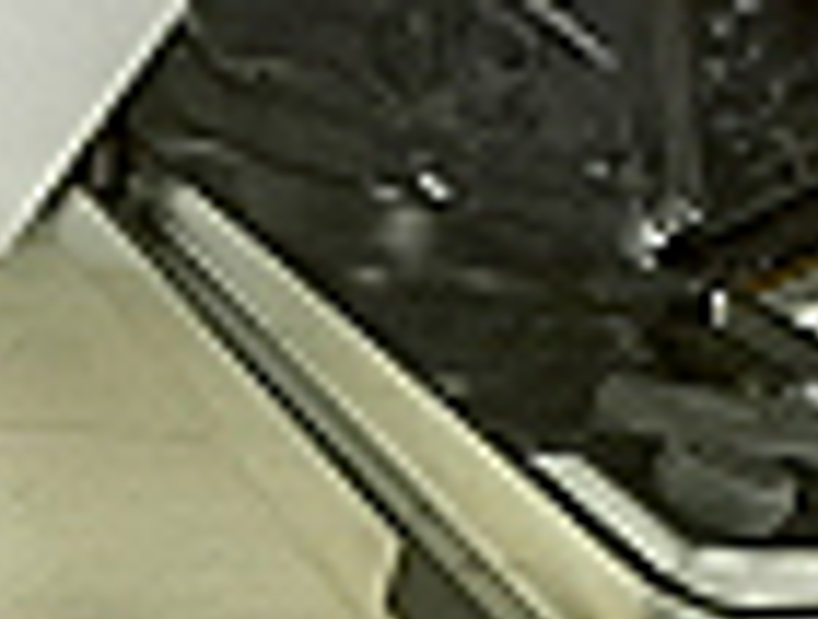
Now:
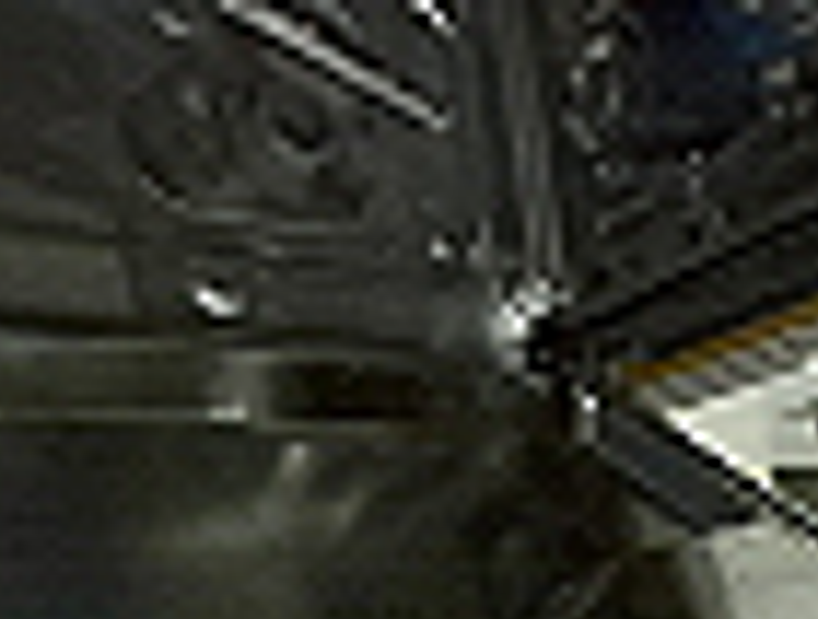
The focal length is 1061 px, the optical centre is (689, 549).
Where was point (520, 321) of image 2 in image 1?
[657, 234]
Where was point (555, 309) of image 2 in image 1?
[687, 228]
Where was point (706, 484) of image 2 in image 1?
out of view
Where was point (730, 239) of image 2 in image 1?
out of view
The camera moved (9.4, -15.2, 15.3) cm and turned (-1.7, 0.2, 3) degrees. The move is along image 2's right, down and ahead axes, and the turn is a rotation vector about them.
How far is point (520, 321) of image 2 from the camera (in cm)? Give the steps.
Match in image 1: (657, 234)
Lens distortion: small
With the camera's turn undone = (657, 234) rotated by (1.7, -0.2, -3) degrees = (636, 202)
Parallax in y = 202 - 321 = -119 px
Pixels from centre = 202 - 549 = -347 px
Depth = (focal length × move down - pixels from centre × move ahead) / parallax = (1061 × (-15.2) - (-347) × 15.3) / (-119) = (-16127.2 - (-5309.1)) / (-119) = -10818.1 / (-119) = 90.9 cm
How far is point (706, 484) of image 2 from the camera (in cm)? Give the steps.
Match in image 1: out of view, so can't triangulate
Depth ≈ 76.3 cm
